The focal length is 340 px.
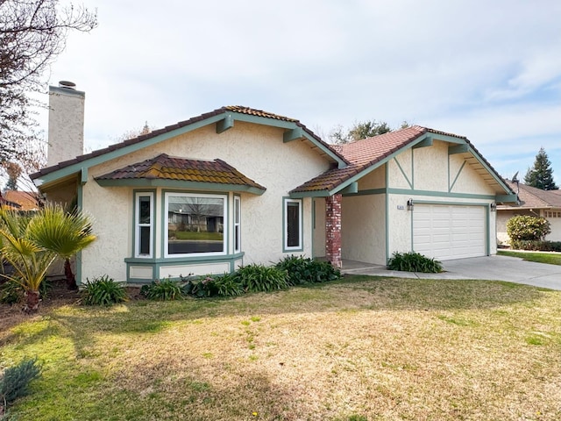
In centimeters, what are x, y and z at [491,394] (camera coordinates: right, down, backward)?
(237, 206, -382)

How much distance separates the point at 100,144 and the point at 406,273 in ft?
94.9

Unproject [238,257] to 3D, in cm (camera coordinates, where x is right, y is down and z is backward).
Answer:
(-124, 140, -1015)

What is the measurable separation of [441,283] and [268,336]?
262 inches

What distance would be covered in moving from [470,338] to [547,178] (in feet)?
175

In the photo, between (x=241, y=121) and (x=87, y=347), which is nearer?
(x=87, y=347)

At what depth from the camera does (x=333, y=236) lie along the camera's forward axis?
11.6 meters

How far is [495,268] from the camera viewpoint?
12.9 meters

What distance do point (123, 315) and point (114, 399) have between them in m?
3.38

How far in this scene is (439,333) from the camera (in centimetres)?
578

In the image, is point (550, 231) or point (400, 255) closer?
point (400, 255)

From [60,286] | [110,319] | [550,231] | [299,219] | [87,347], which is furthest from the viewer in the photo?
[550,231]

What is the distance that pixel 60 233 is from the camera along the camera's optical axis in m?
6.28

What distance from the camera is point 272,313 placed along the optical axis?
22.9 feet

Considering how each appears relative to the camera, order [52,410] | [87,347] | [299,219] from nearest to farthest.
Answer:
[52,410]
[87,347]
[299,219]

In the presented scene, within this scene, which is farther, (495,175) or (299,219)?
(495,175)

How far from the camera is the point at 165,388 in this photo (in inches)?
154

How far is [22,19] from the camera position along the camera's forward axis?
934 cm

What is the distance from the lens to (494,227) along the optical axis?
16.8m

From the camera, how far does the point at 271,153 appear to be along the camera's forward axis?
37.4 feet

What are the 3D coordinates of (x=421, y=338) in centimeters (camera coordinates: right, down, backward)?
(228, 208, -552)

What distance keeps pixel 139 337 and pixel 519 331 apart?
255 inches

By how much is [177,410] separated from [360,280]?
26.0 feet
